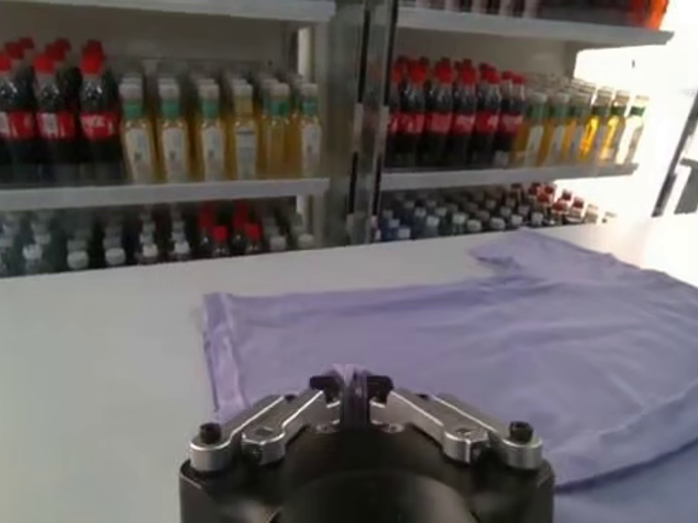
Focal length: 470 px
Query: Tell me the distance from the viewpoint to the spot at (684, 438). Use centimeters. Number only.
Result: 33.0
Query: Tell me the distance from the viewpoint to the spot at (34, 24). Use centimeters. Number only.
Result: 101.3
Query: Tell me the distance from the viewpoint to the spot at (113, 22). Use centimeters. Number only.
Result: 106.4
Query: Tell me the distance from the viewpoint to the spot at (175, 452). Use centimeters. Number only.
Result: 28.6
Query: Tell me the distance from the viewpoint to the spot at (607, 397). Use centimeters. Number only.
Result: 37.2
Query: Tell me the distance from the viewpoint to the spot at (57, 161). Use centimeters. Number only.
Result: 86.4
